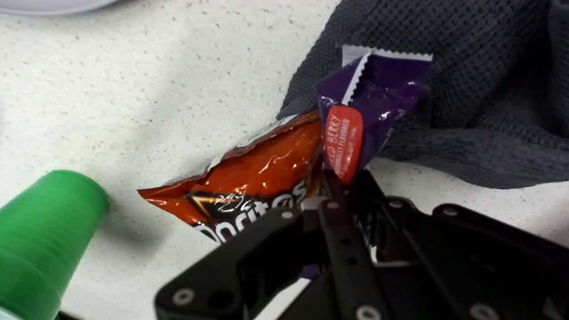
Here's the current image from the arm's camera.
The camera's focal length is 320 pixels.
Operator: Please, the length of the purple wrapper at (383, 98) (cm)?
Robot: 5.2
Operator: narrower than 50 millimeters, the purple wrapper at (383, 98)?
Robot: Yes
